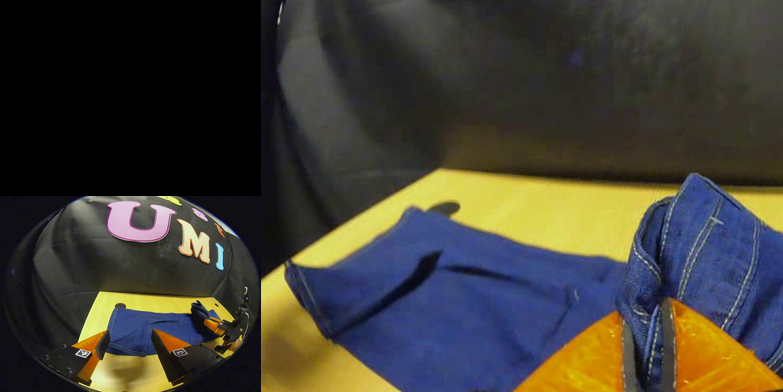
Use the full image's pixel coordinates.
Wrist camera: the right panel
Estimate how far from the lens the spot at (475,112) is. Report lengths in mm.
538
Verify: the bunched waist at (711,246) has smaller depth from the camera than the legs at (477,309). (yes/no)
Yes.
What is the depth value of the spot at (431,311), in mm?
288
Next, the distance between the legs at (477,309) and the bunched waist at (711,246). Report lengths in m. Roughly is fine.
0.21
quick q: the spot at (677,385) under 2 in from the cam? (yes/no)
No.
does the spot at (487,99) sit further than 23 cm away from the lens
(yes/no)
Yes.
